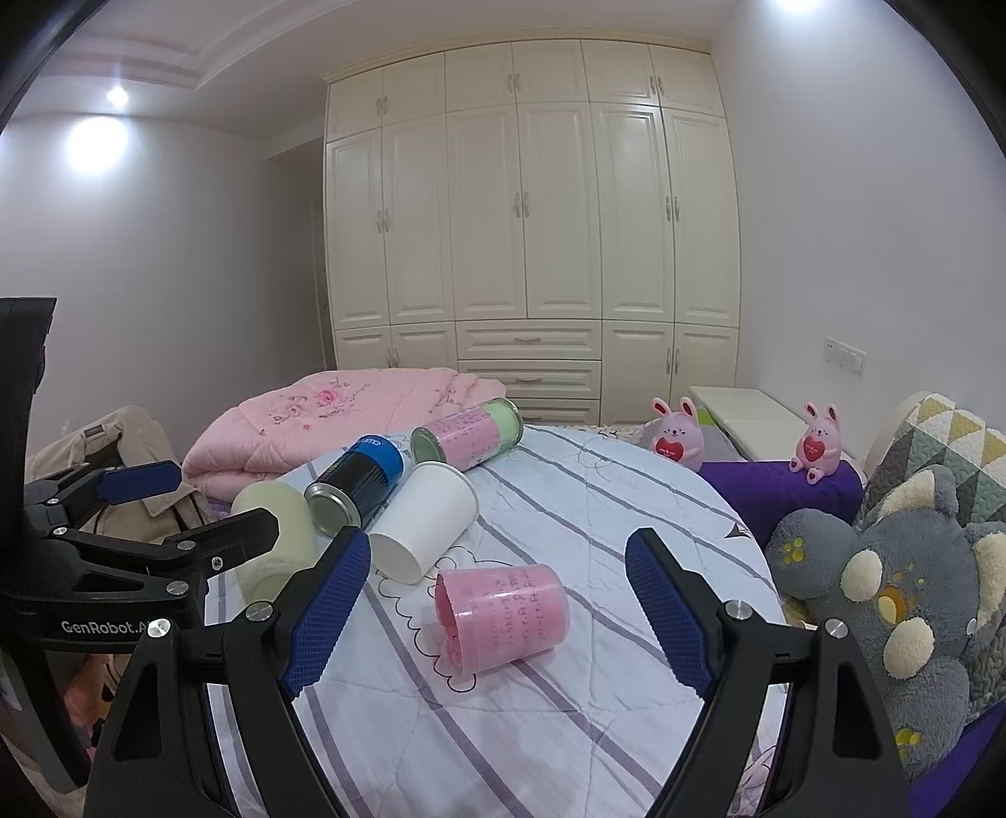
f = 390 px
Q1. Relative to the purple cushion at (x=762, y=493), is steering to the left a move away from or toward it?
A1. away from

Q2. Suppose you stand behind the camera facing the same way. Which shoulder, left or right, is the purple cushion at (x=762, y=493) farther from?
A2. left

